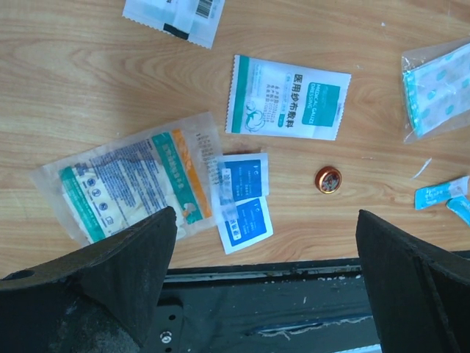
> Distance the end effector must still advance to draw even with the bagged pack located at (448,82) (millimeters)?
around 189mm
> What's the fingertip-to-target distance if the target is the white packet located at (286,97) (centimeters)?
around 14.0cm
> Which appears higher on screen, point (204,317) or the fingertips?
the fingertips
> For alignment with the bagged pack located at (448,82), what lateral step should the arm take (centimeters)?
right by 17.9cm
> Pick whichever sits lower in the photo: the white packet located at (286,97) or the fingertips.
the fingertips
